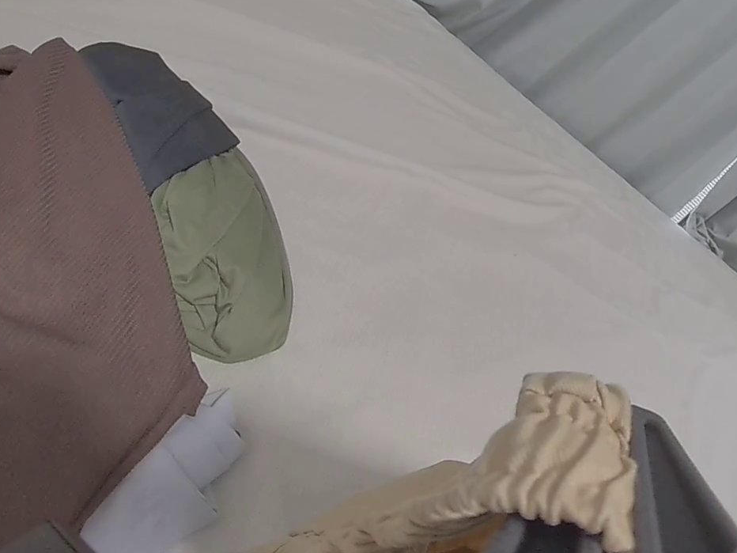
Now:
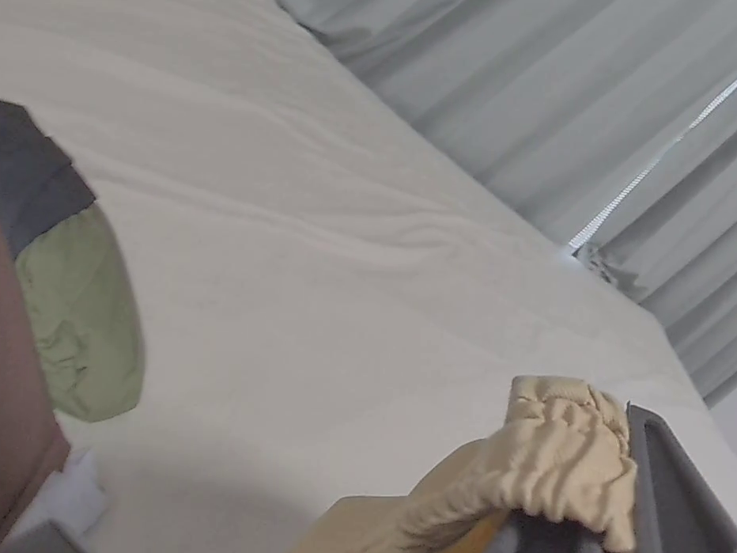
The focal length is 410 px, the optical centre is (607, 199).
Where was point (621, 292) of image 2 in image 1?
[727, 264]
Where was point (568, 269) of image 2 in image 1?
[678, 238]
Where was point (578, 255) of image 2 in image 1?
[685, 225]
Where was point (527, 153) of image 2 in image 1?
[637, 121]
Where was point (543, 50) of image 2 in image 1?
[652, 17]
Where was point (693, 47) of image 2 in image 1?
out of view
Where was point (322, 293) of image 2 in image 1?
[462, 243]
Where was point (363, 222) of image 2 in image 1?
[493, 180]
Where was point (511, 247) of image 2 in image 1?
[625, 213]
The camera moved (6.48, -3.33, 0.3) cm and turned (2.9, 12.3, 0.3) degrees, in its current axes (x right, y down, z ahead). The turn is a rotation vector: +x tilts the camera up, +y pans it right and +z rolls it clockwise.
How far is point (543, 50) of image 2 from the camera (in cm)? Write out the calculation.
In image 1: (652, 17)
Lens distortion: too large to triangulate
Depth ~ 108.9 cm
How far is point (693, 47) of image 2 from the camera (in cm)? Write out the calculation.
In image 1: out of view, so can't triangulate
Depth ~ 121.6 cm
